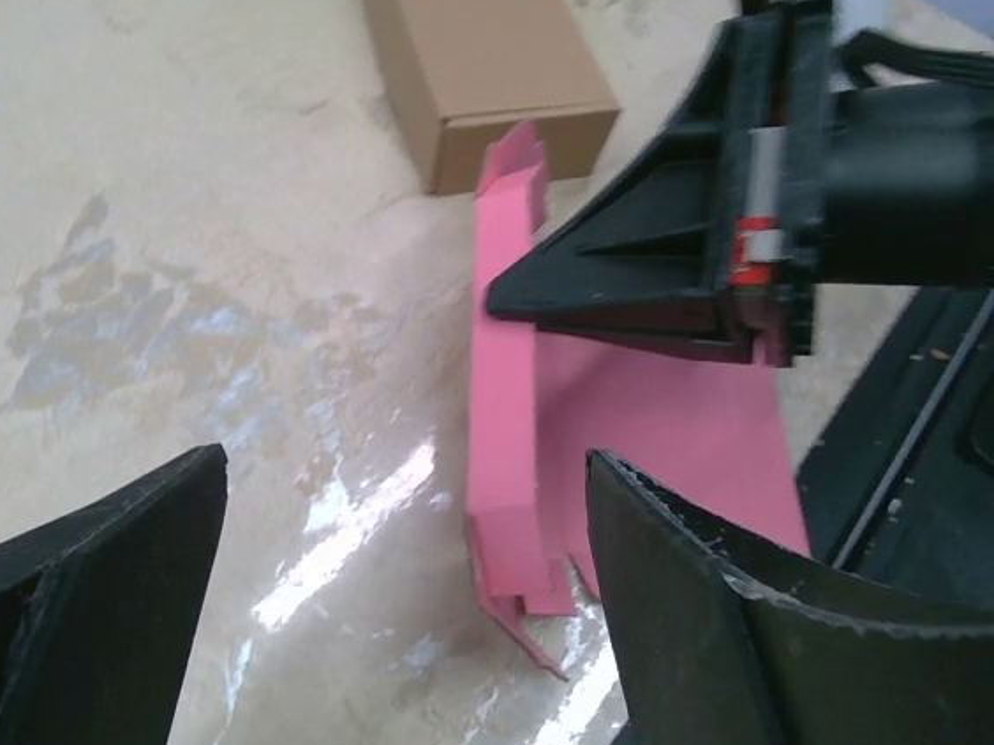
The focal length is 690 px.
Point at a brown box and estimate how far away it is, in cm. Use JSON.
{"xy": [483, 51], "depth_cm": 34.5}
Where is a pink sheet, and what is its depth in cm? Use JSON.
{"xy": [698, 425], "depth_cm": 31.8}
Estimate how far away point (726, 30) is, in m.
0.213
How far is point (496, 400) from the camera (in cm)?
22.1
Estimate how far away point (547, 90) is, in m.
0.336
